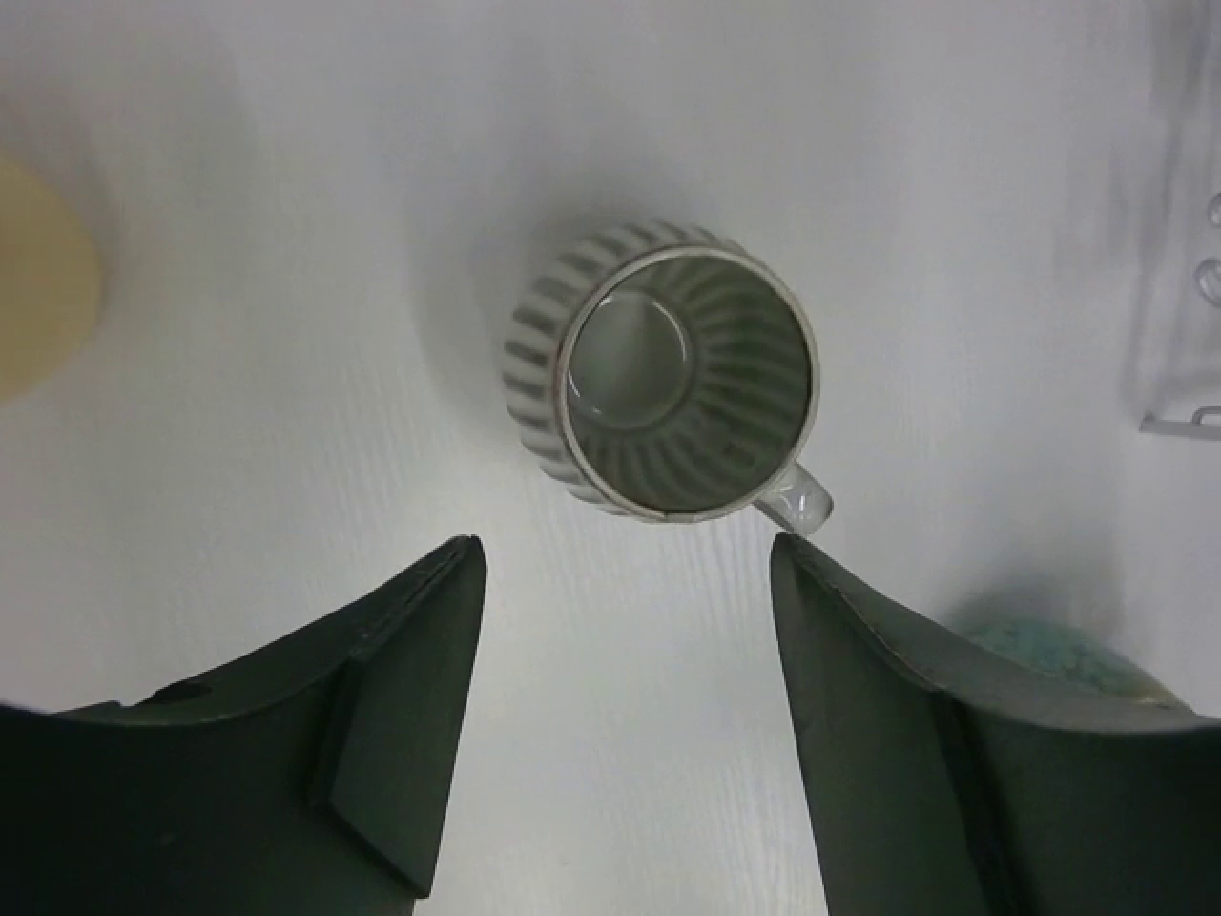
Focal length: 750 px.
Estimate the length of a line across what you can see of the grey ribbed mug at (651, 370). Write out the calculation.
Real span ≈ 10.2 cm
Endpoints: (505, 356), (816, 386)
Span in the image = √((816 - 505)² + (386 - 356)²) = 312 px
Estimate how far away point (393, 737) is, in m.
0.095
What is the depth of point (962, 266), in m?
0.335
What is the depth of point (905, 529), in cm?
35.8
